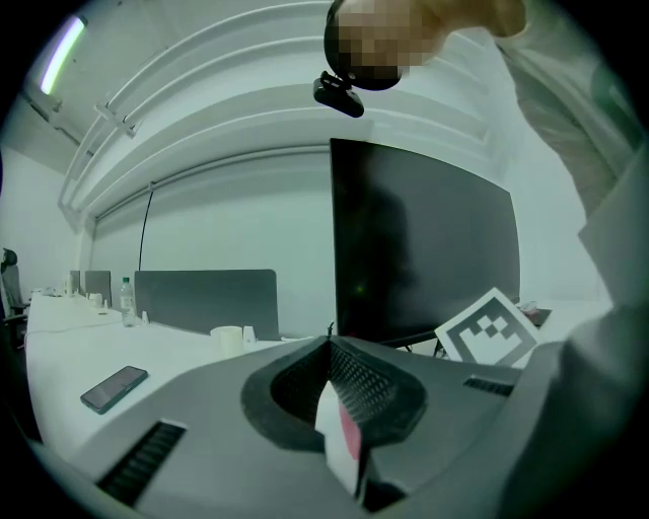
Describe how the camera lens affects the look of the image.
The wide-angle fisheye lens bends straight lines and leaves the corners dark.
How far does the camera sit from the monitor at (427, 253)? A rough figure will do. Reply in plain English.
That's 243 mm.
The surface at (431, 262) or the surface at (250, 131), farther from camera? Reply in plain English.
It would be the surface at (250, 131).
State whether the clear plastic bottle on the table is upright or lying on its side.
The bottle is standing upright.
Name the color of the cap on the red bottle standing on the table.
The bottle is clear, with a green cap.
